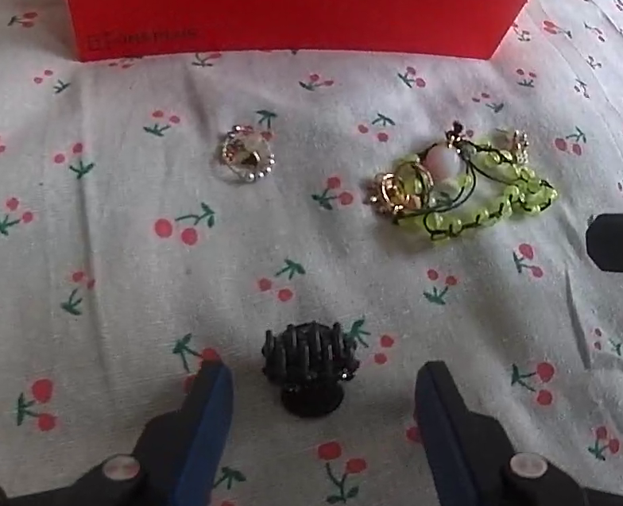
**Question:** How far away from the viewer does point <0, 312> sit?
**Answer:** I'd estimate 11.2 cm.

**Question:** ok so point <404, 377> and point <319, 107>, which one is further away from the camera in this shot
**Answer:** Point <319, 107>.

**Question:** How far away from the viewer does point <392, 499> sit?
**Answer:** Estimated at 11.0 cm.

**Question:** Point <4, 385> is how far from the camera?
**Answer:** The depth is 10.5 cm.

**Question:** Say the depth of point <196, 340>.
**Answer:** 12.2 cm or so.

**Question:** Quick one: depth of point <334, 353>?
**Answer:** 11.6 cm.

